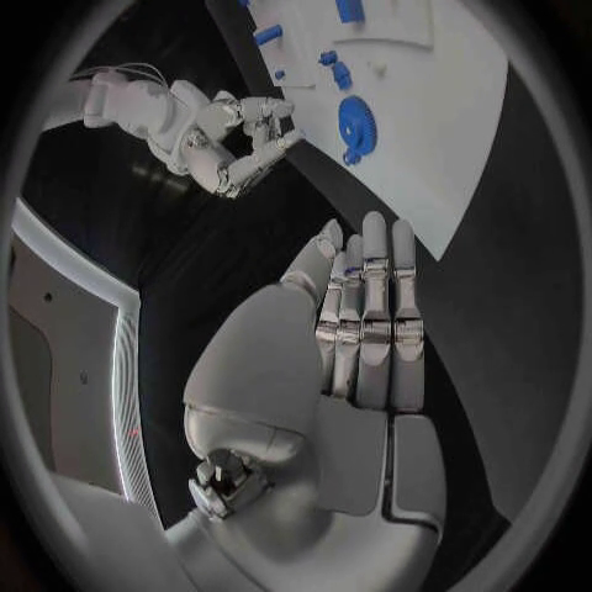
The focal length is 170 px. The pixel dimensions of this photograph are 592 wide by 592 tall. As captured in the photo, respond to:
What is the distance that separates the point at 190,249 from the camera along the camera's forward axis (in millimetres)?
1147

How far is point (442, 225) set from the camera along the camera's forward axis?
0.127 meters

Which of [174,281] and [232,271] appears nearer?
[232,271]

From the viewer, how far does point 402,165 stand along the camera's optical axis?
0.458 feet

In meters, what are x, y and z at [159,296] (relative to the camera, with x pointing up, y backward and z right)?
(0.005, -1.178, -1.223)

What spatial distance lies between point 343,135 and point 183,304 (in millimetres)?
1212

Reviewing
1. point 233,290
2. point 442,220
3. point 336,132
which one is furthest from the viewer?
point 233,290

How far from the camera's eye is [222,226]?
1050mm

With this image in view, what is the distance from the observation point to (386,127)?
0.410ft

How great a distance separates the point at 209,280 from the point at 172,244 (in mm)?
682

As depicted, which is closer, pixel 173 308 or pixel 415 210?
pixel 415 210

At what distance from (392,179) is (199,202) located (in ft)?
4.402

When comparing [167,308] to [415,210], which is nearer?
[415,210]

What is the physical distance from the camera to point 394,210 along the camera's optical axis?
202 millimetres

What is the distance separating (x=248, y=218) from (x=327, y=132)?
82.5cm

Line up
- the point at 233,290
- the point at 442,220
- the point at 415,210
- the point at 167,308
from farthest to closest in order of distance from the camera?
the point at 167,308, the point at 233,290, the point at 415,210, the point at 442,220

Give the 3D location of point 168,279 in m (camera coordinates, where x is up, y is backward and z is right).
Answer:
(0.125, -1.182, -1.118)

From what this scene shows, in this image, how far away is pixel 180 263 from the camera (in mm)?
1159

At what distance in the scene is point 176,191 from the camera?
89.8cm

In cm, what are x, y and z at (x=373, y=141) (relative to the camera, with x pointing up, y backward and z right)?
(14.4, -14.9, 8.7)

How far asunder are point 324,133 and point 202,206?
122.5 centimetres

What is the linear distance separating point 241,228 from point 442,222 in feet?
3.326

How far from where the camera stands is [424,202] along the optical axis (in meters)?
0.138
